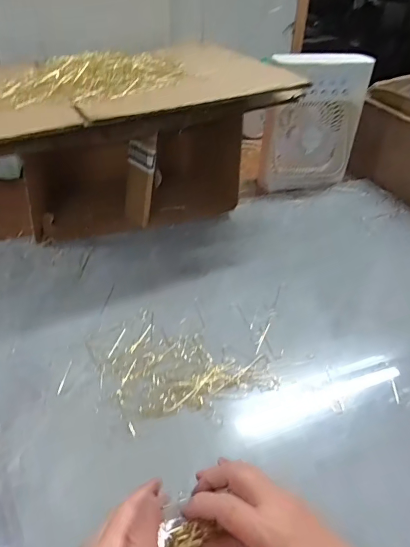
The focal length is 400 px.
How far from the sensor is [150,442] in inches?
16.16

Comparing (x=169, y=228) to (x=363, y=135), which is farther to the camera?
(x=363, y=135)

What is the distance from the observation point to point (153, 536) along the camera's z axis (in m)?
0.270

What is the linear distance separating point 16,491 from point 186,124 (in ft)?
1.656

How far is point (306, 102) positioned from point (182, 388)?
2.012 ft

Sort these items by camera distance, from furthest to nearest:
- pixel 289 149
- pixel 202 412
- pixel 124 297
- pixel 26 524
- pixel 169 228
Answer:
pixel 289 149
pixel 169 228
pixel 124 297
pixel 202 412
pixel 26 524

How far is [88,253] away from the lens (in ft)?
2.148

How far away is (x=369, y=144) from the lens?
885 mm

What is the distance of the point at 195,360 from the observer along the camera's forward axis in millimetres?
491

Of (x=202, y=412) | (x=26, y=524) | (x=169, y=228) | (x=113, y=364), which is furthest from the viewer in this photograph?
(x=169, y=228)

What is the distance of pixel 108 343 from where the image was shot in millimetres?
509

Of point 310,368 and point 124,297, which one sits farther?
point 124,297

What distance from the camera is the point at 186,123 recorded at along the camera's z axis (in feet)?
1.958

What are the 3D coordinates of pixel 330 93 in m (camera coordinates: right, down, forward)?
(0.246, -0.353, 0.779)

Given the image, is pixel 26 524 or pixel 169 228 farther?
pixel 169 228

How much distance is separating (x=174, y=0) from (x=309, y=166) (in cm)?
50.4

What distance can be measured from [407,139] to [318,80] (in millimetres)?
215

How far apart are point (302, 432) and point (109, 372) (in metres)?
0.230

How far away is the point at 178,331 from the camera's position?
0.528 metres

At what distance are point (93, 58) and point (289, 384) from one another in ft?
1.793

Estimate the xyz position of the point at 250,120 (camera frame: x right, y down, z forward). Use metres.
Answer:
(0.131, -0.439, 1.141)

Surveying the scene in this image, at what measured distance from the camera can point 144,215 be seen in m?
0.701

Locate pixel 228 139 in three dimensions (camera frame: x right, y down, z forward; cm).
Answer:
(3.9, -22.5, 66.8)
